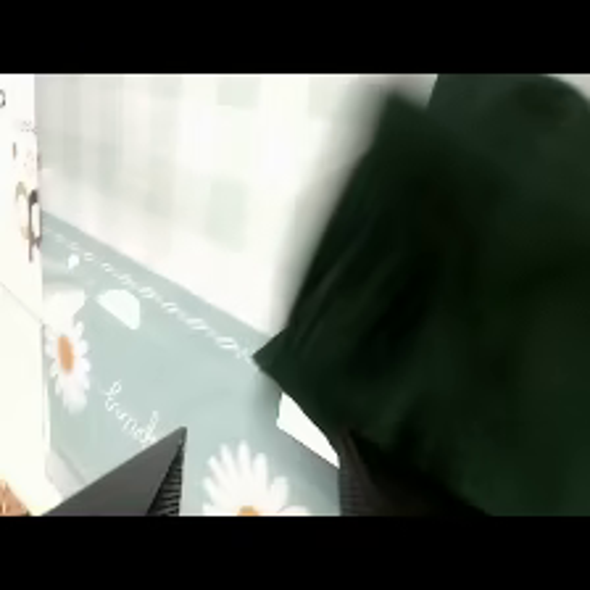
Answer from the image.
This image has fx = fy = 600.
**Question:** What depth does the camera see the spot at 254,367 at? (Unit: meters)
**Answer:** Depth: 0.361 m.

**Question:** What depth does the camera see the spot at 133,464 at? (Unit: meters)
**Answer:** Depth: 0.161 m.

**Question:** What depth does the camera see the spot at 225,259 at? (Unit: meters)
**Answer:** Depth: 0.370 m.

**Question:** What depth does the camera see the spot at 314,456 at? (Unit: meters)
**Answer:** Depth: 0.327 m.

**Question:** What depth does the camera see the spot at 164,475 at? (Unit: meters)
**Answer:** Depth: 0.162 m.

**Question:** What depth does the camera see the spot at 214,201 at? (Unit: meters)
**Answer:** Depth: 0.370 m.

